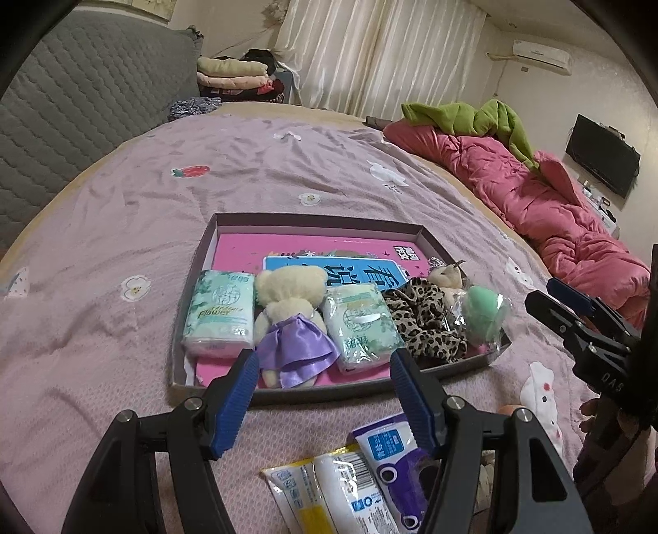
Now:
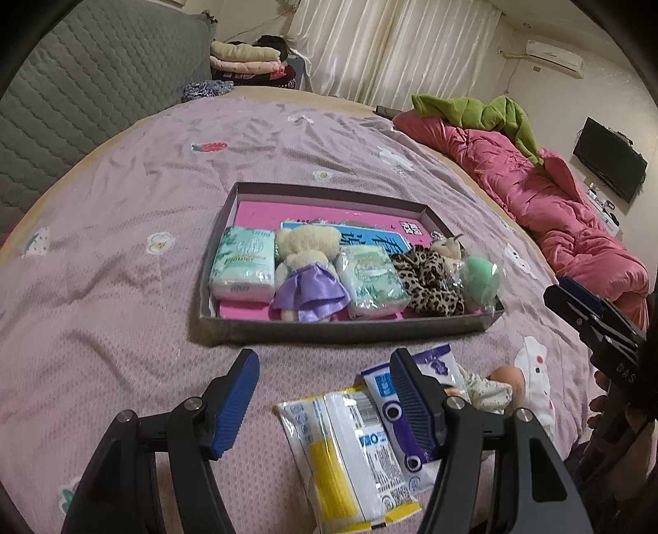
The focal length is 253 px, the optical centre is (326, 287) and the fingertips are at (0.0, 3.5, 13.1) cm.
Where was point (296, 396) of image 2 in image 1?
[283, 460]
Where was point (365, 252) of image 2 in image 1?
[356, 294]
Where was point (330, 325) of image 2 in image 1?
[315, 390]
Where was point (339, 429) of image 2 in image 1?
[329, 494]
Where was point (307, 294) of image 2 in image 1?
[289, 354]
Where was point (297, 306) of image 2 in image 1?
[279, 366]
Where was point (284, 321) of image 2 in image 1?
[264, 386]
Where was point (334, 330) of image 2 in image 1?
[320, 394]
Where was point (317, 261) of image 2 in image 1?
[299, 313]
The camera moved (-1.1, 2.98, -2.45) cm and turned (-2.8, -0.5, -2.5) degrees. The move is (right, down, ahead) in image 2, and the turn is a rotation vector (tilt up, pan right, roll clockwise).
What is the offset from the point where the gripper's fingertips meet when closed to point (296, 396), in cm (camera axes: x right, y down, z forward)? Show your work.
In image 1: (283, 460)
Lens distortion: too large to triangulate
Depth ≈ 17.2 cm
Right of the camera ≈ -2.2 cm
Down from the camera ≈ 8.0 cm
From the fingertips = (right, down, depth) - fingertips = (-2.2, 8.0, 17.2) - (0.0, 3.5, 13.1) = (-2.2, 4.5, 4.1) cm
Between the fingers? no
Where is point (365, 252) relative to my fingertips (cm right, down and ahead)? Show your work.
In image 1: (356, 294)
Lens distortion: small
Corrected for the turn = (356, 294) rotated by (2.8, 0.5, 2.5) degrees = (358, 283)
Parallax in y = 283 - 252 = 31 px
Pixels from centre = 283 - 287 = -4 px
Depth = (focal length × move down - pixels from centre × move ahead) / parallax = (253 × 2.98 - (-4) × (-2.45)) / 31 = (753.94 - 9.8) / 31 = 744.14 / 31 = 24.0 cm
Right of the camera = (x - centre x) × depth / focal length = (365 - 326) × 24.0 / 253 = 3.7 cm
Down from the camera = (y - centre y) × depth / focal length = (252 - 287) × 24.0 / 253 = -3.3 cm
From the fingertips = (right, down, depth) - fingertips = (3.7, -3.3, 24.0) - (0.0, 3.5, 13.1) = (3.7, -6.8, 10.9) cm
Between the fingers? no
